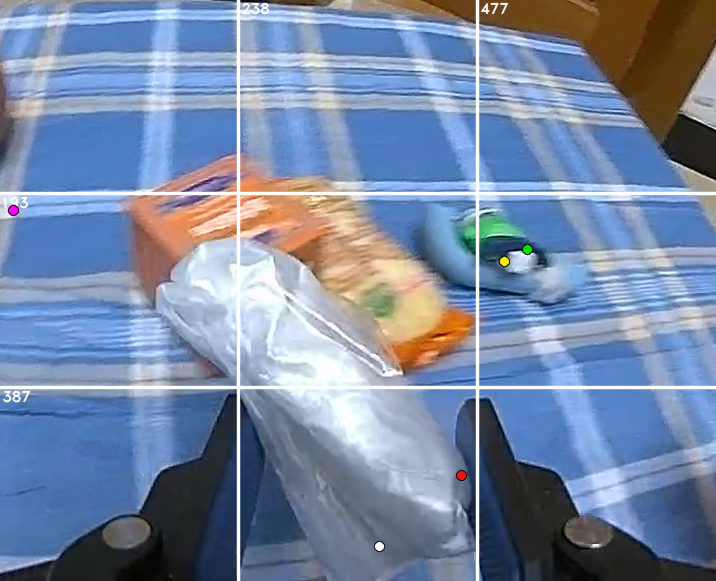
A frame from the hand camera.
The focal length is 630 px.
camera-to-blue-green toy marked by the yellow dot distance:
0.239 m
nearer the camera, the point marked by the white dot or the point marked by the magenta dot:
The point marked by the white dot
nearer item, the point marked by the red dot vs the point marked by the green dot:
The point marked by the red dot
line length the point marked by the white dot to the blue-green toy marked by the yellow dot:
0.151 m
